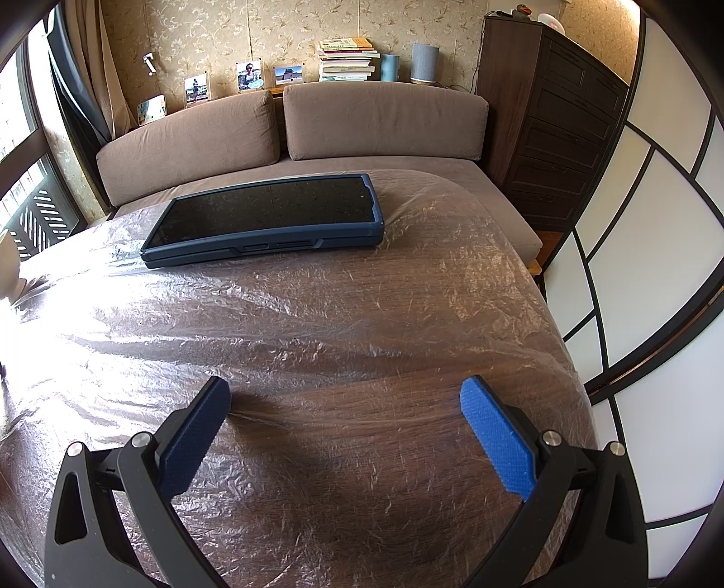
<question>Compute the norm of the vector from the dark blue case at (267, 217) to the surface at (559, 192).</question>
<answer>Approx. 70.1 inches.</answer>
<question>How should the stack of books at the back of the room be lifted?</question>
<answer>Support it from beneath and keep it level.</answer>
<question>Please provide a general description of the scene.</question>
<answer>The view shows a room in which a brown table covered with clear, wrinkled plastic stands before an upholstered seat. A flat, dark-screened device in a blue case lies on the table, and two gripper fingers with blue pads extend into the foreground. Behind the seat are photographs, a stack of books and cylindrical objects, with a patterned wall beyond.</answer>
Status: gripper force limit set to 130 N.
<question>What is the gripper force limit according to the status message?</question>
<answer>The gripper force limit is 130 N.</answer>
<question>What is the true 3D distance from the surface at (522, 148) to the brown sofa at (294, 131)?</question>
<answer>Approx. 42.6 inches.</answer>
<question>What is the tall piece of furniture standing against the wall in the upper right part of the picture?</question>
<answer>It is a dark wooden chest of drawers.</answer>
